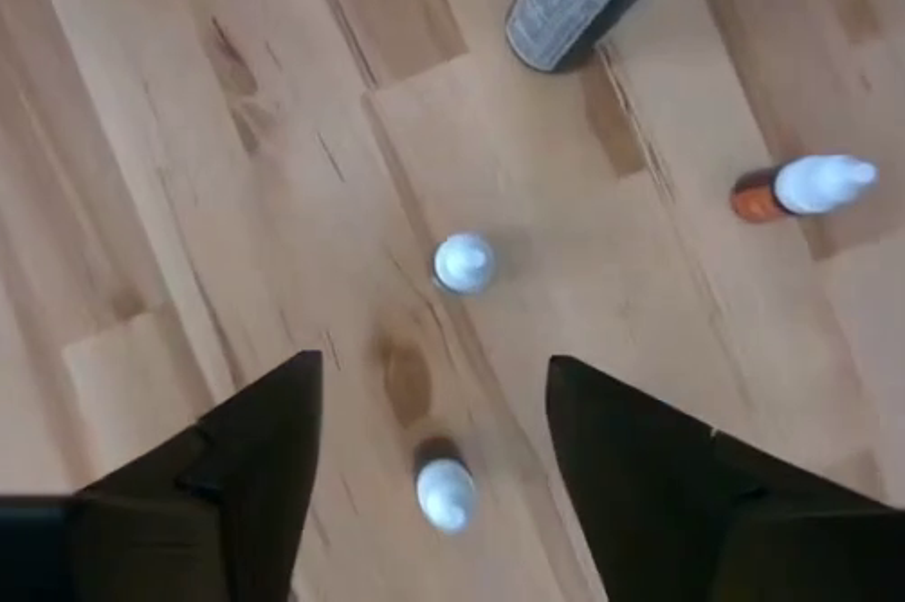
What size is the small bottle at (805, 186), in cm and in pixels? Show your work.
Actual size ≈ 4.5 cm
Opposite edges: (730, 197), (876, 176)
Apparent size = √((876 − 730)² + (197 − 176)²) = 148 px
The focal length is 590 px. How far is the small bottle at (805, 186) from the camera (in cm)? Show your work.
Distance = focal length × actual size ÷ apparent size = 590 × 4.5 ÷ 148 = 17.9 cm
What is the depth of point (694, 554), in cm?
6.5
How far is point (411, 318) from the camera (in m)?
0.21
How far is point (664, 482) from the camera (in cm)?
7.0
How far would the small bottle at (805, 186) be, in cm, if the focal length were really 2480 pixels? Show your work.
Distance = focal length × actual size ÷ apparent size = 2480 × 4.5 ÷ 148 = 75.4 cm
